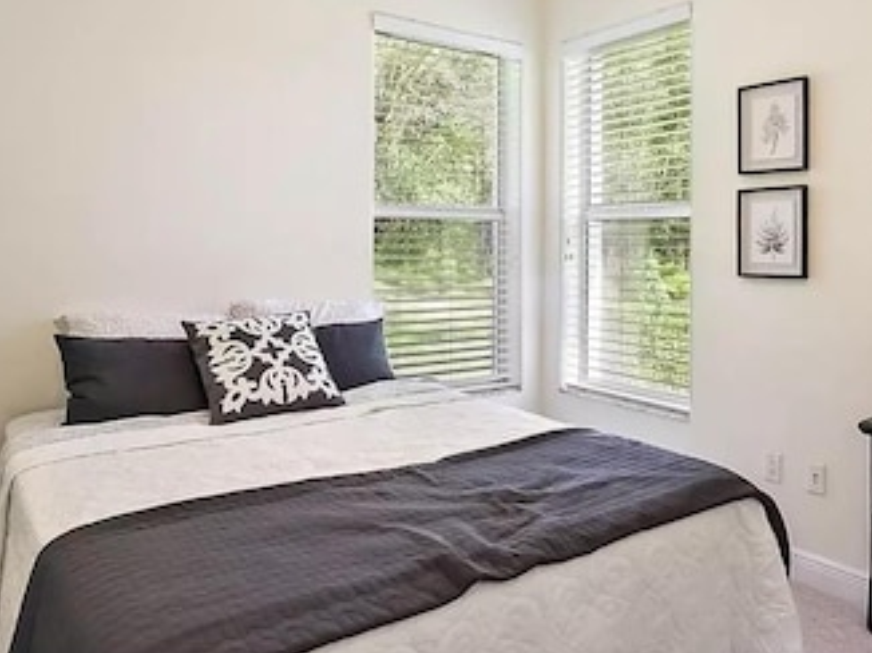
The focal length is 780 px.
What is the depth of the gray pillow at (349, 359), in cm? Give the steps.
Edges: (348, 321), (360, 387)
True size ~ 25.7 cm
Size in the image = sqrt((360 - 348)**2 + (387 - 321)**2) = 67 px
Depth = focal length * true size / size in the image = 780 * 25.7 / 67 = 299.2 cm
